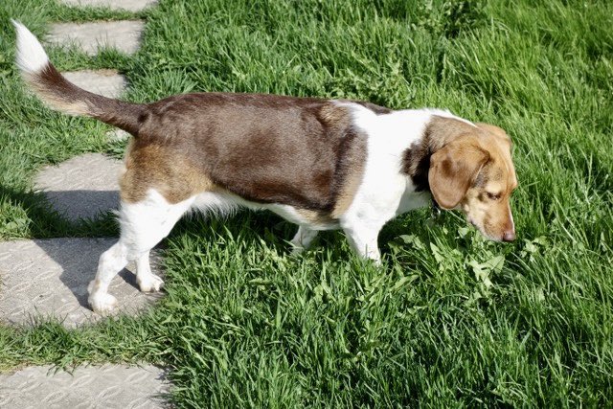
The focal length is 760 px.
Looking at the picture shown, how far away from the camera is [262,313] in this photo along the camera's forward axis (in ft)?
12.6

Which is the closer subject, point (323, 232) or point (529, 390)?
point (529, 390)

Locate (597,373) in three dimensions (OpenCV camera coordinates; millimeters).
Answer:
(1261, 731, 3309)

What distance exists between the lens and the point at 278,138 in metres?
3.91

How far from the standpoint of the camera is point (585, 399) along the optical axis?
126 inches

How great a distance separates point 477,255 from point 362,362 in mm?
993

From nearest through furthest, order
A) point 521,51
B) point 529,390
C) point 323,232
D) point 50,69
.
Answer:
1. point 529,390
2. point 50,69
3. point 323,232
4. point 521,51

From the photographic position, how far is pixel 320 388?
3480mm

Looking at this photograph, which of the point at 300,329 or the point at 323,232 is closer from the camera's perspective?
the point at 300,329

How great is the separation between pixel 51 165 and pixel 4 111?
675 millimetres

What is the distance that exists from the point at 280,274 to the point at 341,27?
263cm

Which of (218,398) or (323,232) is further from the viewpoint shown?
(323,232)

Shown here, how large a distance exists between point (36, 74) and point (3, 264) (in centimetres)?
123

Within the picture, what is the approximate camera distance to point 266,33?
6.19 meters

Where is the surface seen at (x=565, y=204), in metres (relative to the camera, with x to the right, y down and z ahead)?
(1.47, 0.00, 4.34)

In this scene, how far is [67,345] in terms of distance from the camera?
3.83 meters

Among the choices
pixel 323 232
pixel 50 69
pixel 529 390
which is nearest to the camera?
pixel 529 390

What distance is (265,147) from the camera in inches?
154

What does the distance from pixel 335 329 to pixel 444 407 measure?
685 mm

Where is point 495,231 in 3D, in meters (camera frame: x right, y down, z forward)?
(0.99, 0.14, 4.00)

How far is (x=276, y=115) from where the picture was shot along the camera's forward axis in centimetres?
395

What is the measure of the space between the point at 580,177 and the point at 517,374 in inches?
68.9

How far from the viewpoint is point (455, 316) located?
12.3 ft
